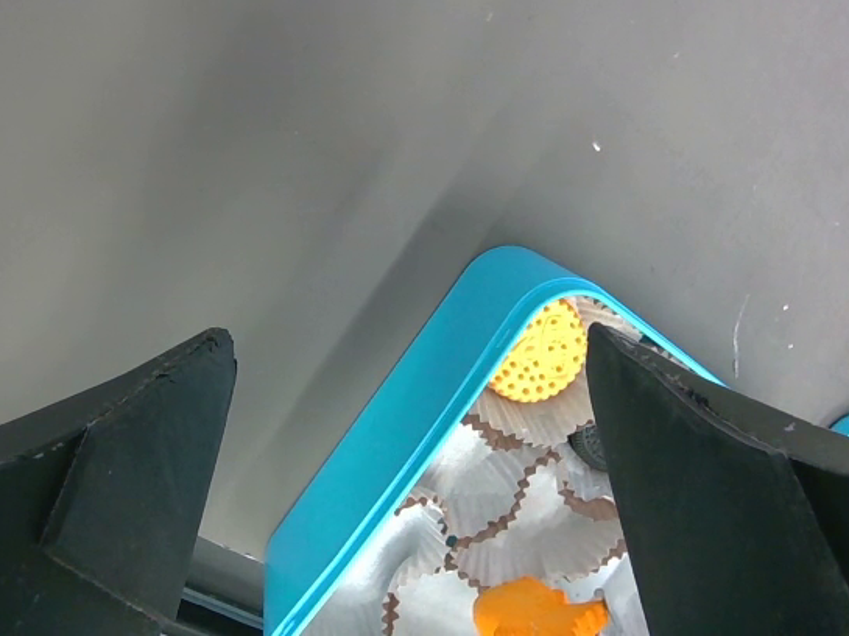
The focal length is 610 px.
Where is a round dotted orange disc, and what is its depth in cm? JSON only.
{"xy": [546, 359], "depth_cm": 25.0}
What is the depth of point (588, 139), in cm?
24.6
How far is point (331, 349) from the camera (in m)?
0.24
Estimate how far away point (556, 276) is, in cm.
20.5
